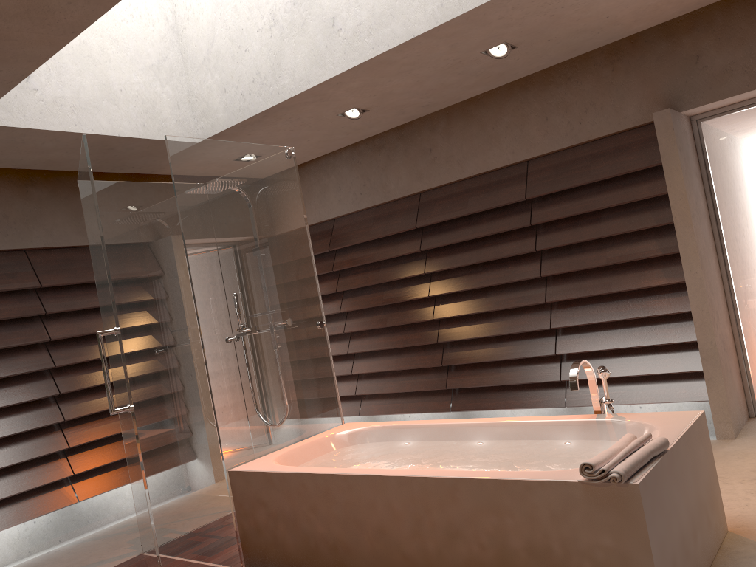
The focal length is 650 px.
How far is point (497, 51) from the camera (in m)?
3.774
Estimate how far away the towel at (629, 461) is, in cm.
218.3
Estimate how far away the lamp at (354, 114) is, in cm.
454.3
